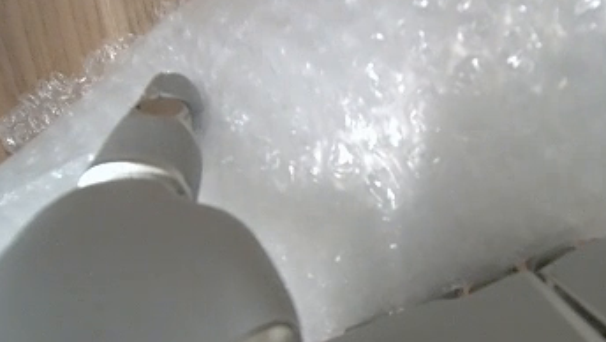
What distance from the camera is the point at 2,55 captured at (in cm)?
22.8

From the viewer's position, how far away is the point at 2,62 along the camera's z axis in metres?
0.229

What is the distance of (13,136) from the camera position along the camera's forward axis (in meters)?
0.245

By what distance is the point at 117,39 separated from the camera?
0.212 m

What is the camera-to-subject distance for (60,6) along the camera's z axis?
0.213 m
